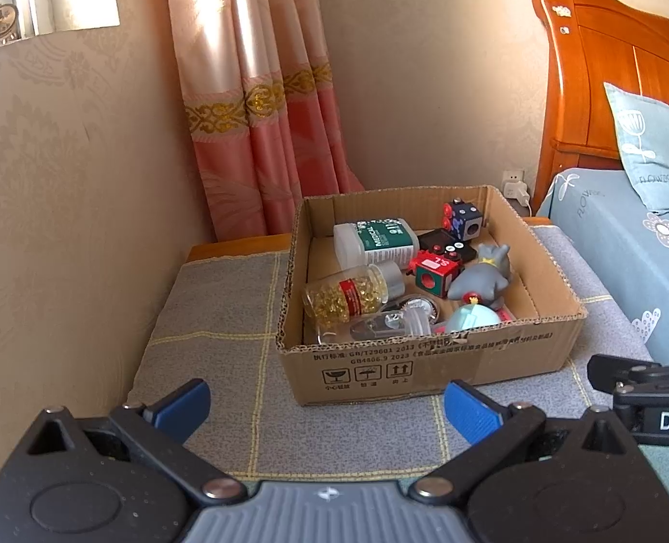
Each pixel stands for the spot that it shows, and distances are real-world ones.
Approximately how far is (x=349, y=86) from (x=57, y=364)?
3.382 ft

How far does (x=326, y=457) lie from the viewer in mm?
258

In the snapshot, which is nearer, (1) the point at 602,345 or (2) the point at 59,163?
(2) the point at 59,163

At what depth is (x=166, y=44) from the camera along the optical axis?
43.7 cm

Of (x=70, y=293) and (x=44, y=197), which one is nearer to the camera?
(x=44, y=197)

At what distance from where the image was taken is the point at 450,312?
34.5 centimetres

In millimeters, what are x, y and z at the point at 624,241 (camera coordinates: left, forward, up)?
(-687, 646, 87)

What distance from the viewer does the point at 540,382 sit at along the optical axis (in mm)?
284

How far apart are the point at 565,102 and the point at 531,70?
197 millimetres

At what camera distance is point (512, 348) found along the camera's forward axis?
0.842ft

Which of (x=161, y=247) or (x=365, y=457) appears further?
(x=161, y=247)

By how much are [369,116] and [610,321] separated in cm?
92.8

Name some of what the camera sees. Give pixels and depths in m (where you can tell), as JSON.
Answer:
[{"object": "green label", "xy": [375, 241], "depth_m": 0.381}, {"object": "clear jar", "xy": [375, 325]}, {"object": "wall", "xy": [42, 214], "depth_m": 0.232}, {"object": "dark cube", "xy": [465, 219], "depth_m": 0.403}, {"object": "grey cloth", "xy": [220, 311], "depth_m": 0.398}, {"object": "pink curtain", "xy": [260, 117], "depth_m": 0.504}]

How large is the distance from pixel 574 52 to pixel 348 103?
740 mm

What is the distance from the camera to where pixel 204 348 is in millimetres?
354

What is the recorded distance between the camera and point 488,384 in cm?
29.2

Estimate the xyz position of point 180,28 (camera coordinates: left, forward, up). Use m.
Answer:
(0.224, 0.408, 0.367)

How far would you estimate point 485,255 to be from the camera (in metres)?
0.342
